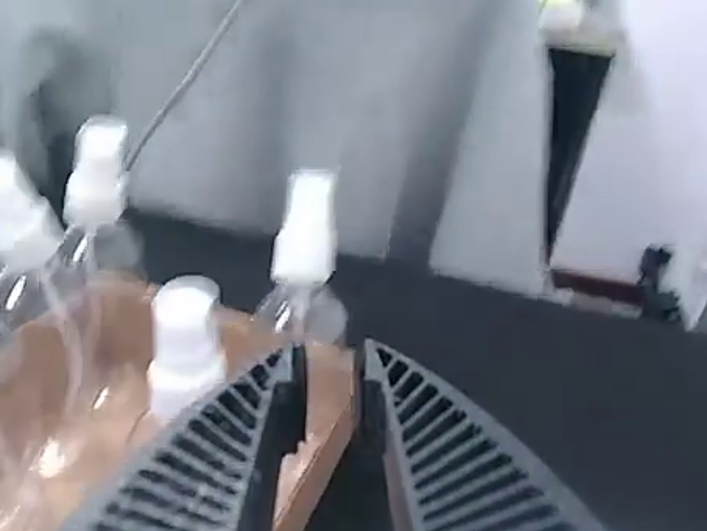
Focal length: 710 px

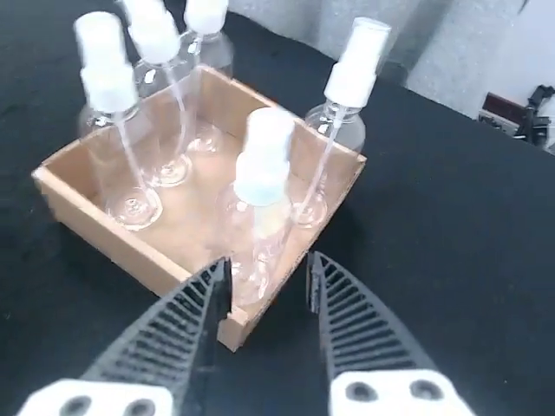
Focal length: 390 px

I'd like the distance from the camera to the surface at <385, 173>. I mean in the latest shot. 32.8 centimeters
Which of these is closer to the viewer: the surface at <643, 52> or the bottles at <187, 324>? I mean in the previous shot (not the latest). the bottles at <187, 324>
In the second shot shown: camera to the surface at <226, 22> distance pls 40.1 centimeters
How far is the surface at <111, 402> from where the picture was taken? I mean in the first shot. 35.7 centimeters
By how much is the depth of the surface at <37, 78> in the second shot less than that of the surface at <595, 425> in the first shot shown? 5.4 centimeters
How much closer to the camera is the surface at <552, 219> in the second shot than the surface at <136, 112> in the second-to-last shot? 33.2 centimeters
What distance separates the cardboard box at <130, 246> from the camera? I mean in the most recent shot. 20.7 centimeters
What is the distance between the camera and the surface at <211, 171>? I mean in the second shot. 30.3 centimeters
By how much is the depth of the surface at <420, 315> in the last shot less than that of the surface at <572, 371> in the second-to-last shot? 14.1 centimeters
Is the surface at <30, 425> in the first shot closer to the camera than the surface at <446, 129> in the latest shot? yes
